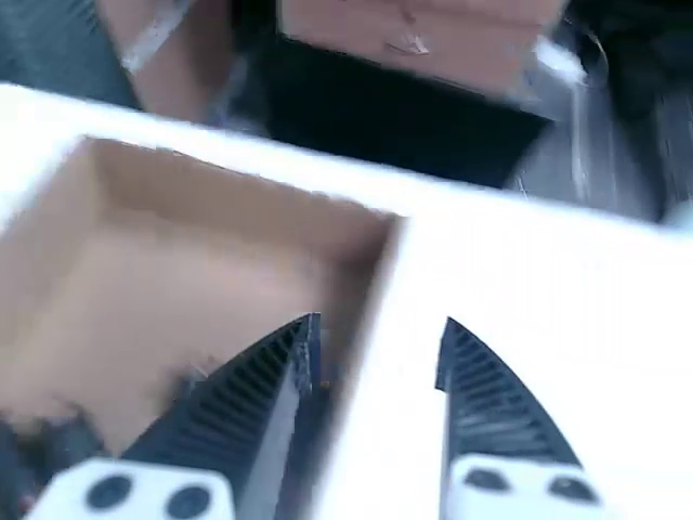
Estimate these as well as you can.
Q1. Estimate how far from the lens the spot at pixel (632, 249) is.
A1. 266 millimeters.

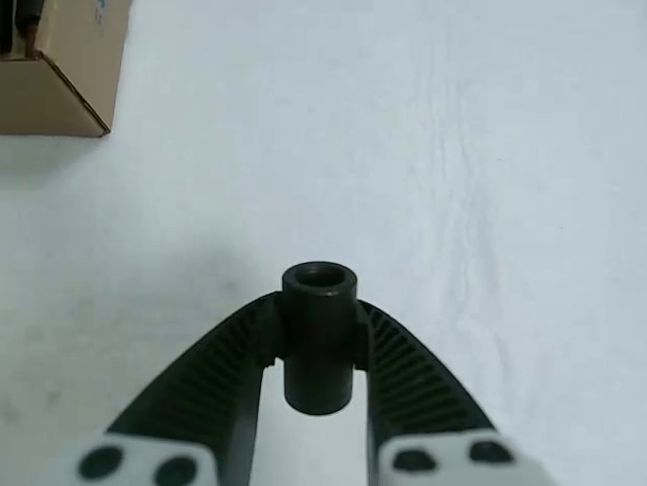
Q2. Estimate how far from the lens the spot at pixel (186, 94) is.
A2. 211 millimeters.

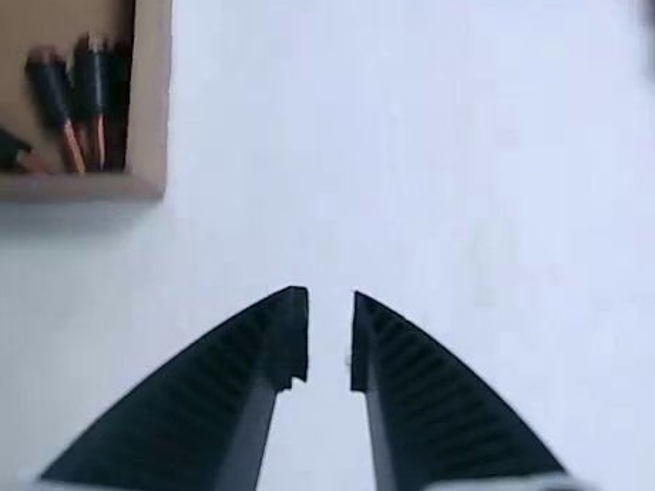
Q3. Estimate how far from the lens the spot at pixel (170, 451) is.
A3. 91 millimeters.

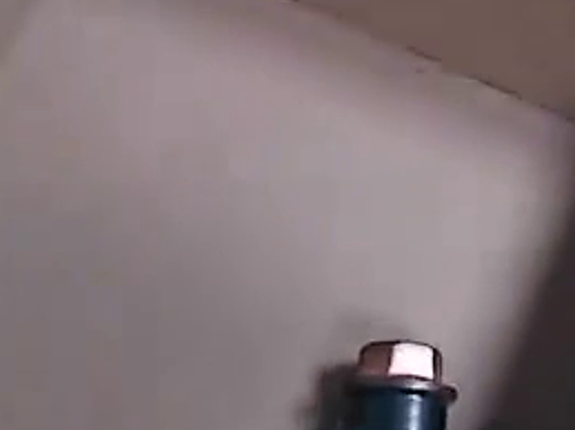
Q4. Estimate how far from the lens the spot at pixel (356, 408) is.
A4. 174 millimeters.

